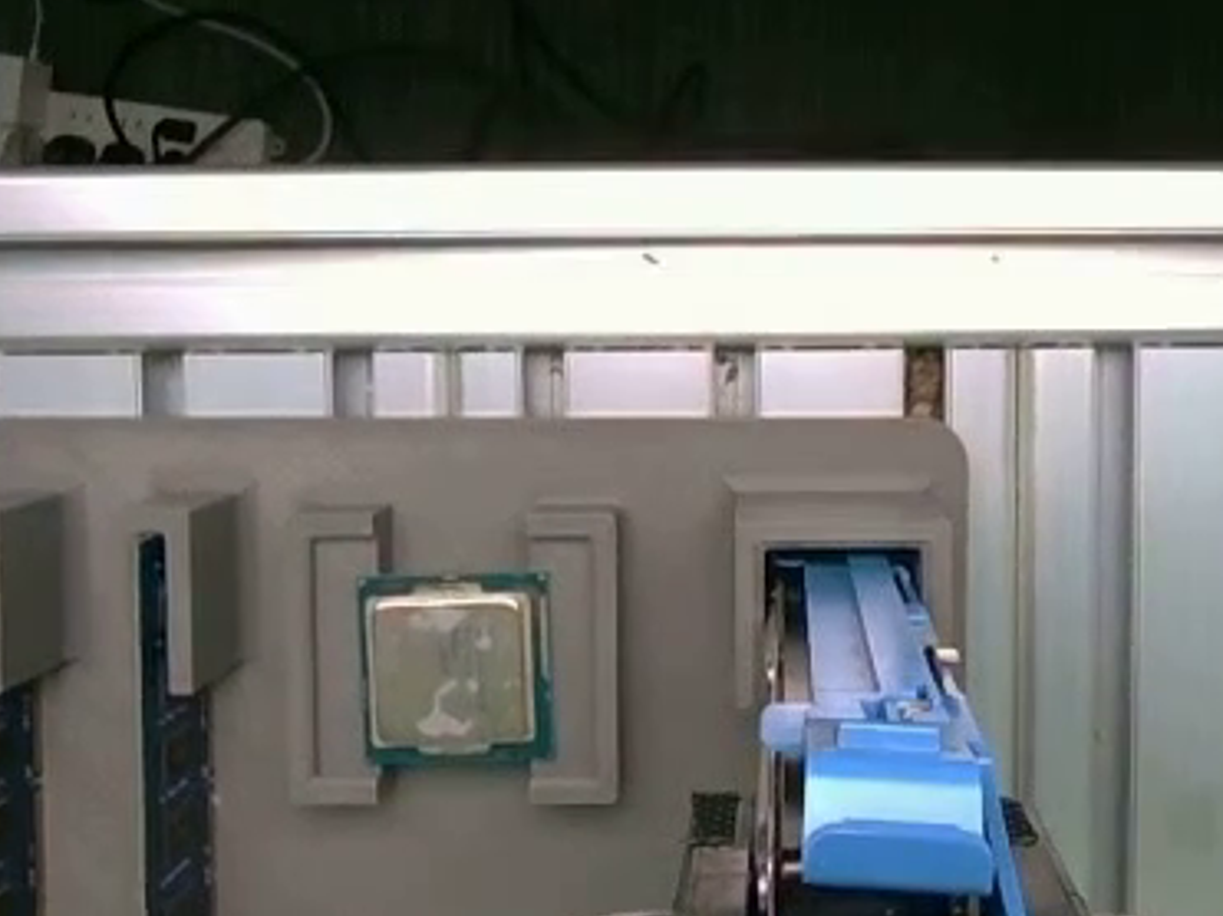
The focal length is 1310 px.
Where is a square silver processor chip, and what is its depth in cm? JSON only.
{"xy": [449, 644], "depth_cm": 25.3}
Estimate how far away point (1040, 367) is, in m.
0.276
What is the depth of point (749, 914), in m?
0.123
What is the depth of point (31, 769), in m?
0.259
